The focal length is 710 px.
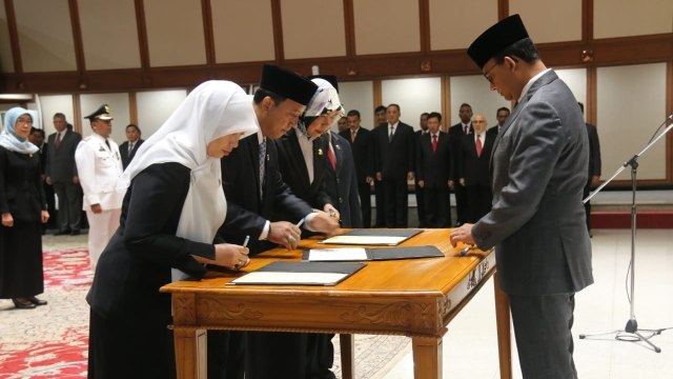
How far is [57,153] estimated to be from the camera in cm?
1098

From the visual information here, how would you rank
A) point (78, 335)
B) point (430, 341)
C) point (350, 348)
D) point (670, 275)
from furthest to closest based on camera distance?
1. point (670, 275)
2. point (78, 335)
3. point (350, 348)
4. point (430, 341)

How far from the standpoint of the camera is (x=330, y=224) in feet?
10.0

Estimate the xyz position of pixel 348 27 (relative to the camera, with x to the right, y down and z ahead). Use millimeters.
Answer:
(204, -2723, 12023)

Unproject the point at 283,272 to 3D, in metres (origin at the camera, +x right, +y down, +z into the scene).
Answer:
(-0.17, 0.26, 2.26)

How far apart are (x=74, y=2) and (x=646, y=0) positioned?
9.74 metres

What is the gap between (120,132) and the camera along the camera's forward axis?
43.9ft

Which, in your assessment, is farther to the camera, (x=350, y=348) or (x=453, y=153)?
(x=453, y=153)

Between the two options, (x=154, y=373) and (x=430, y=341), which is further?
(x=154, y=373)

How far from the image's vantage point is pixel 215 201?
2.32 meters

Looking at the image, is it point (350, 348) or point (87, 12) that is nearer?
point (350, 348)

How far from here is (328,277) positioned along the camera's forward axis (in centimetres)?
211

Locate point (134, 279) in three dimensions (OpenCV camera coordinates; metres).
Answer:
(-0.64, 0.29, 2.26)

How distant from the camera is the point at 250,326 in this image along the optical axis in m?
2.05

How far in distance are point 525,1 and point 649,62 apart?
214cm

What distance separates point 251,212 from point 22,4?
484 inches

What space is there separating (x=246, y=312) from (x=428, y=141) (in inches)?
315

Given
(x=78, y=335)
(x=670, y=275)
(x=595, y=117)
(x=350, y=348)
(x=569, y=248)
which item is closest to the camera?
(x=569, y=248)

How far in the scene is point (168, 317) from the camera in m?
2.33

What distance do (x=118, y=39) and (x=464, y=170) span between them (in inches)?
281

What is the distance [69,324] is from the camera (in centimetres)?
524

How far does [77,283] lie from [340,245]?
4760 millimetres

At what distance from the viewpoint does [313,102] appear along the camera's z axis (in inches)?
137
